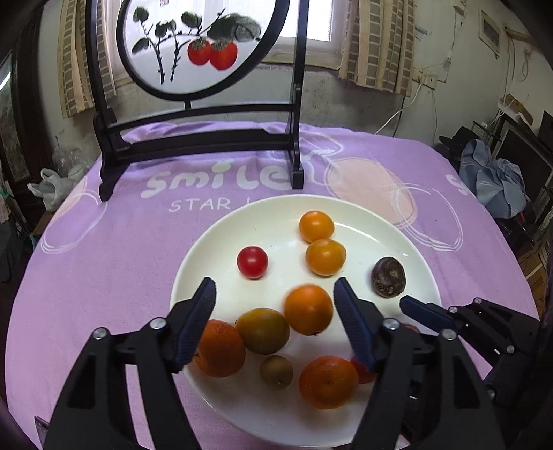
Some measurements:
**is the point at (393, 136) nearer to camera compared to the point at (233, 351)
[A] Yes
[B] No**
B

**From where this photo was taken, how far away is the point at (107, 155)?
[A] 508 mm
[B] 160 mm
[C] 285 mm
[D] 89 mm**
C

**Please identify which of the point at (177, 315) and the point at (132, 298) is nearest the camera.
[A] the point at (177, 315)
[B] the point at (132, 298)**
A

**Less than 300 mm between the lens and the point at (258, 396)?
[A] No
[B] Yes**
B

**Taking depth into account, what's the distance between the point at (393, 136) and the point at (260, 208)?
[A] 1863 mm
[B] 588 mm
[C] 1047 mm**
C

